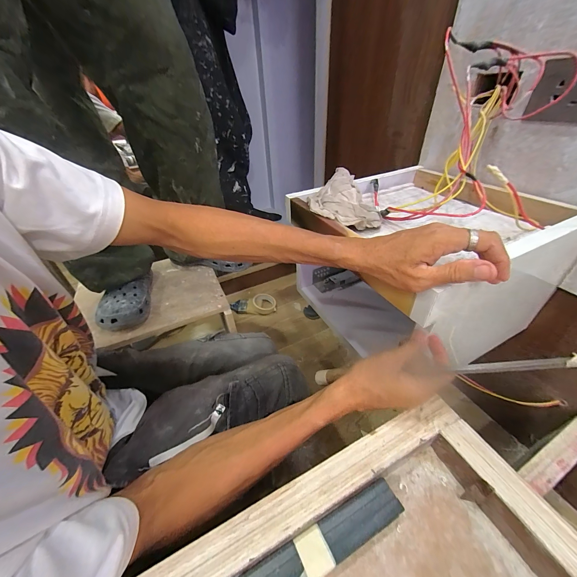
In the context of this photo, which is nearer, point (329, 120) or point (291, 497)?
point (291, 497)

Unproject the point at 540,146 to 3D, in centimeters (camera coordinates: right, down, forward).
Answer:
(42.5, -23.8, 42.5)

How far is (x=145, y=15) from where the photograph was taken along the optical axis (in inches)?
14.76

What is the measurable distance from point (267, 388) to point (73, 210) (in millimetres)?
337

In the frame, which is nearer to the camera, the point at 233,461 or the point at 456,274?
the point at 456,274

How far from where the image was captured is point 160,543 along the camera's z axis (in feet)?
0.777

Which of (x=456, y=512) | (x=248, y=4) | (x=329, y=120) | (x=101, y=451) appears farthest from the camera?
(x=329, y=120)

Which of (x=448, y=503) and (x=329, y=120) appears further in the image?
(x=329, y=120)

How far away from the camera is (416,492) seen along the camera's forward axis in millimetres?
279

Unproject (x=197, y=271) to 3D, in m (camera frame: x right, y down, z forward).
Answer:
(-0.260, -0.049, 0.718)

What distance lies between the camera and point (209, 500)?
10.31 inches

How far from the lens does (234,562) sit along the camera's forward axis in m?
0.214

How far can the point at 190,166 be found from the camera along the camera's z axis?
52.9cm

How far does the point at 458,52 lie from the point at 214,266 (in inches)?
27.47

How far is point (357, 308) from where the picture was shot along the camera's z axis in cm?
57.2

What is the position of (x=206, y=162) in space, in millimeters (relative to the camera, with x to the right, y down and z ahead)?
(-175, -270, 540)

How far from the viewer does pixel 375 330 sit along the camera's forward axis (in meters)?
0.522

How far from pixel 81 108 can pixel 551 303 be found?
1.375 meters

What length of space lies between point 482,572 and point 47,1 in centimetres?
88.6

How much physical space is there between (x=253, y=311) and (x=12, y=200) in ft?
2.734

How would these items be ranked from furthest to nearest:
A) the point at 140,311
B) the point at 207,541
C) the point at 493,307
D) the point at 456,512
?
the point at 140,311 > the point at 493,307 > the point at 456,512 > the point at 207,541

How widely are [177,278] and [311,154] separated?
4.474 ft

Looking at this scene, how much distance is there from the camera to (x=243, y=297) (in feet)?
3.583
